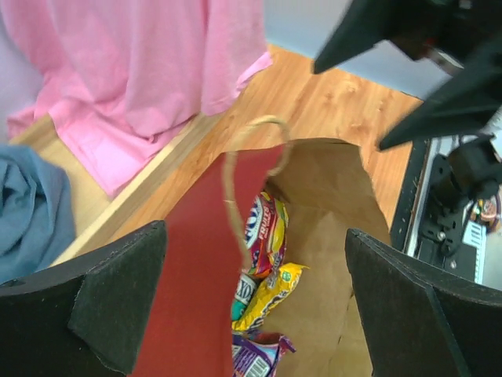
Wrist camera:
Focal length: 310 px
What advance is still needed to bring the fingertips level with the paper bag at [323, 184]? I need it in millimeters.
Approx. 162mm.
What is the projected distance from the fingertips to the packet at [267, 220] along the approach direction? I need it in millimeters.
Approx. 151mm.
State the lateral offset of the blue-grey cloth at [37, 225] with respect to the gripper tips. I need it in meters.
Left by 0.310m.
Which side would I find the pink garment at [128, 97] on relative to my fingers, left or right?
Left.
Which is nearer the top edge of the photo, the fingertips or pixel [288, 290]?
The fingertips.
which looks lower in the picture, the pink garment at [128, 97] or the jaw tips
The jaw tips.
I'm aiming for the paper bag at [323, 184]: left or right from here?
Right.
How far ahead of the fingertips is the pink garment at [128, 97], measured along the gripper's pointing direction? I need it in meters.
Approx. 0.354m.
